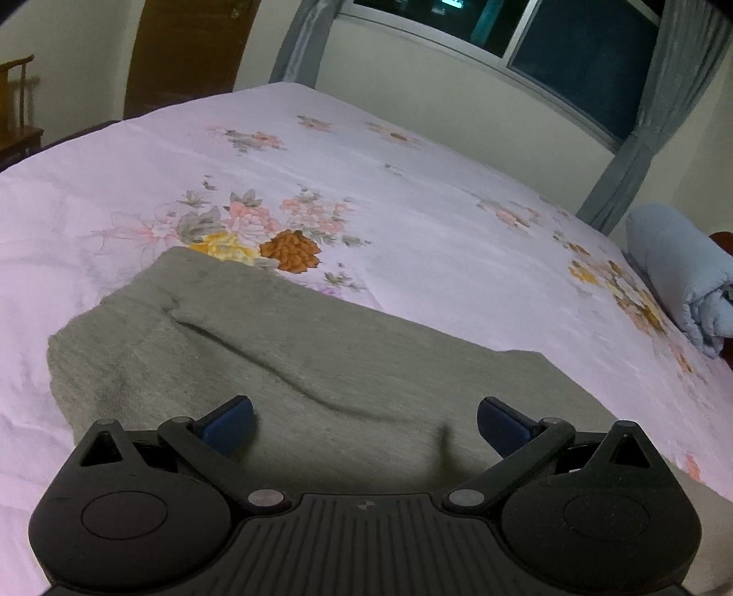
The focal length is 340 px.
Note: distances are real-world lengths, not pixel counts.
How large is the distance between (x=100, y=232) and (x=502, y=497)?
13.06 inches

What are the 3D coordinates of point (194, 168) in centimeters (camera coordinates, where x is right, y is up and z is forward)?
(-21.5, 18.6, 35.8)

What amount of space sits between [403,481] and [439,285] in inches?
8.79

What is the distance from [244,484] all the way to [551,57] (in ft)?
6.336

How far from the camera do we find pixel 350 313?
9.66 inches

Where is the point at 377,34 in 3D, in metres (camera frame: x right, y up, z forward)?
(0.047, 1.305, 1.180)

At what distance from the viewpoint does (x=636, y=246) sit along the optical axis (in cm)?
98.2

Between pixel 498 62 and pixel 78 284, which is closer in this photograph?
pixel 78 284

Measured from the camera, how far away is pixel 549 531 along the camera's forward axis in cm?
4.6

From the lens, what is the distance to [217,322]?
0.196m

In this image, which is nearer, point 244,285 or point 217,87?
point 244,285

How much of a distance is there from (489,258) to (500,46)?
4.872 feet

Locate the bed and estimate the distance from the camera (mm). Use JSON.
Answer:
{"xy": [412, 193], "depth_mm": 530}

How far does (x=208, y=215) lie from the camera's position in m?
0.302

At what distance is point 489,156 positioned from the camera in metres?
1.450

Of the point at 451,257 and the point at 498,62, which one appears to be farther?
the point at 498,62

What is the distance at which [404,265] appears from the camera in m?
0.352

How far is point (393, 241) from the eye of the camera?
38.3cm
